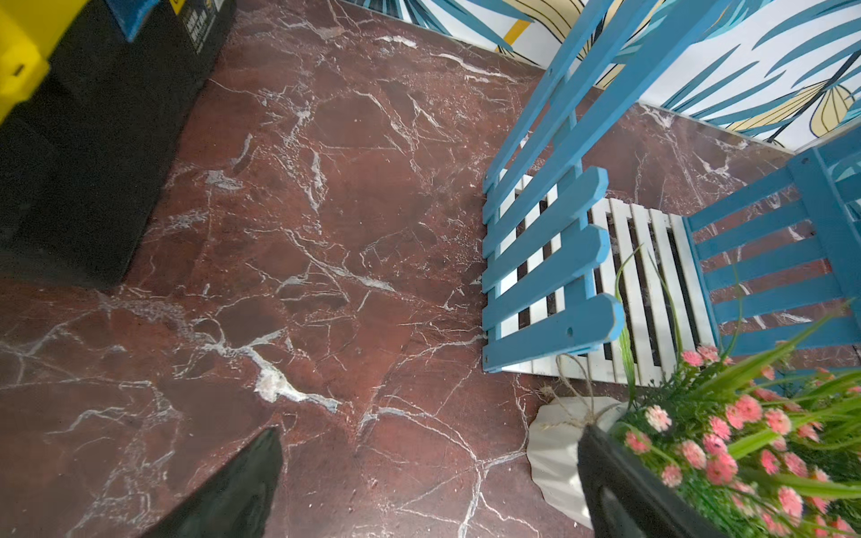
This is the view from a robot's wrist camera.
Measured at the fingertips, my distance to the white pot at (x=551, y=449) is 195 mm.
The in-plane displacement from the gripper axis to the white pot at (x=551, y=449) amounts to 98 mm right and 142 mm down.
